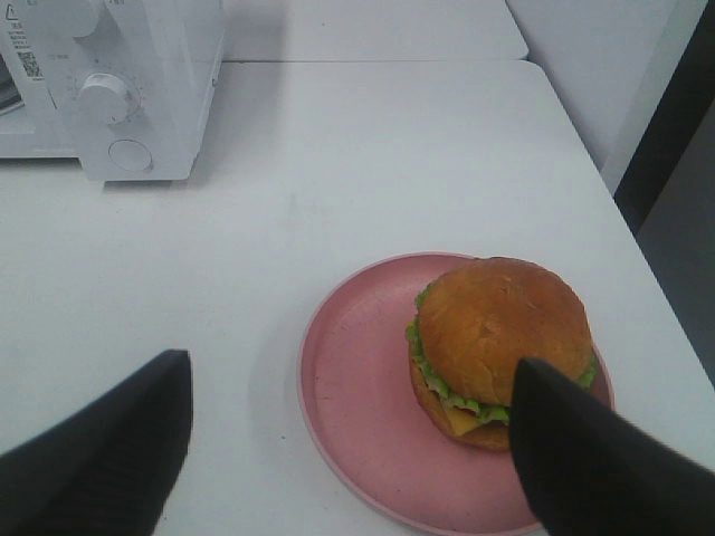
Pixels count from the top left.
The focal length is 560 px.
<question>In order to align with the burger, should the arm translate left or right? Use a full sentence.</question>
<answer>In this image, the burger sits on the gripper's right.</answer>
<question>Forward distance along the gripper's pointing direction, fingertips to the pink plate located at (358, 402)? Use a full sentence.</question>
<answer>Along where the gripper points, the separation between its tips and the pink plate is 21.6 centimetres.</answer>
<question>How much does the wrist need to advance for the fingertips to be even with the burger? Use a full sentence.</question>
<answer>Looking down the gripper's axis, the fingertips are behind the burger by 16.7 centimetres.</answer>
